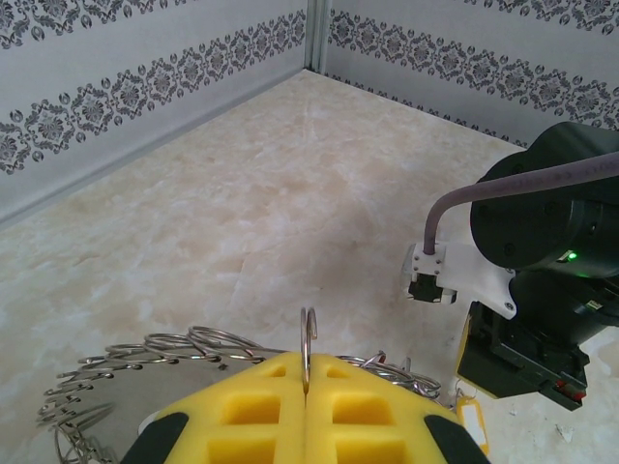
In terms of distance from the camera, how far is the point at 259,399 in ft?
0.236

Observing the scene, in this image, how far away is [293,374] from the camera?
0.259ft

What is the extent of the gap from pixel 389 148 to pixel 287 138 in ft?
0.548

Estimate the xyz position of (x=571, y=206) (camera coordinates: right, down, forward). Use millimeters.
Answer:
(113, -12, 158)

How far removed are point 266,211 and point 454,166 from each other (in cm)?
31.1

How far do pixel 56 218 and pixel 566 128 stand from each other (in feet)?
1.702

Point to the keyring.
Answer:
(208, 340)

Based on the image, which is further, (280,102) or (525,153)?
(280,102)

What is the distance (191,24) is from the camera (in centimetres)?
58.7

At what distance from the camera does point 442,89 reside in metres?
0.752

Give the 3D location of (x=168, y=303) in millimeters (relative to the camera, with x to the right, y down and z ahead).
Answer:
(-139, 70, 393)

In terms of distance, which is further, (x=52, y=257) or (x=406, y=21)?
(x=406, y=21)

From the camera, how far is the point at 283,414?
65 mm

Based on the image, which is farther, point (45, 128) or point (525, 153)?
point (45, 128)

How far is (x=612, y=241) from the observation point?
16.8cm

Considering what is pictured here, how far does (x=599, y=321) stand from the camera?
226 mm

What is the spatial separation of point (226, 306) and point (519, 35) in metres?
0.645

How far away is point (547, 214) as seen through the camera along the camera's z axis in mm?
168
